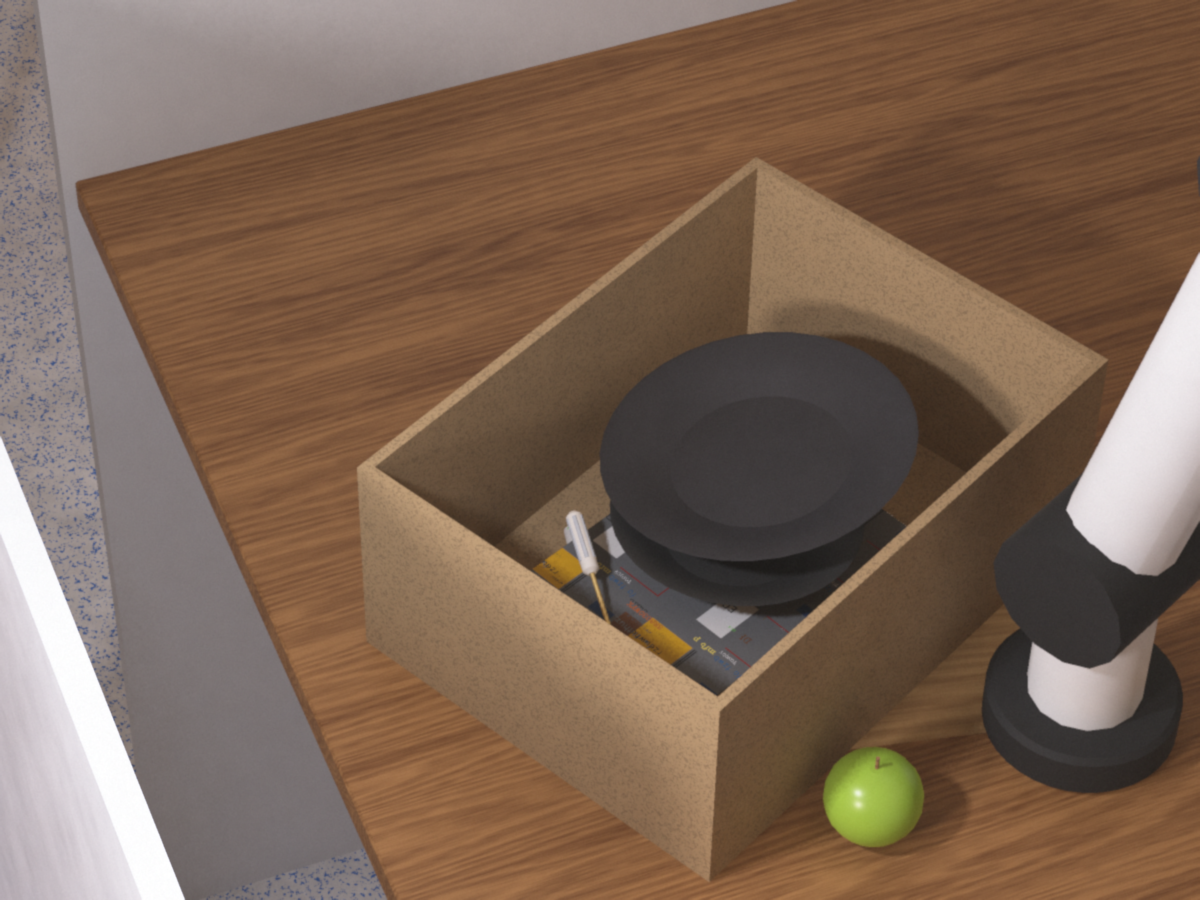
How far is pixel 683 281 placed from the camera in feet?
7.862

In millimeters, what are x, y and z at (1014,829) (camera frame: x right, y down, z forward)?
(266, 244, 2216)

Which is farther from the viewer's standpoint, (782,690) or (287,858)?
(287,858)

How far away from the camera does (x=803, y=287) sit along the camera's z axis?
7.999ft

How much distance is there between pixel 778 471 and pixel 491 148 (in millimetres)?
495

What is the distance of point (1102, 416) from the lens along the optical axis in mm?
2473

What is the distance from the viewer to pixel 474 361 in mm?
2503

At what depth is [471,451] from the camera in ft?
7.491

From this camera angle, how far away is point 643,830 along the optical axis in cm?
220.4

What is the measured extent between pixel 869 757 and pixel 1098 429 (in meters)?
0.397

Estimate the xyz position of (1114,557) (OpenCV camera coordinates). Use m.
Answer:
(0.313, 0.065, 2.099)

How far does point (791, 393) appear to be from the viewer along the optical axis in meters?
2.334

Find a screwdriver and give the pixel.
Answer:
[585,553]

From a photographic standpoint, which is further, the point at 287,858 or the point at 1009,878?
the point at 287,858

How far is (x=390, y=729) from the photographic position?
226.6 centimetres

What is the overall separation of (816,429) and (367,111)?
1.847 ft

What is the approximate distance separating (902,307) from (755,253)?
0.132m

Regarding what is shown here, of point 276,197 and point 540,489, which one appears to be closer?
point 540,489
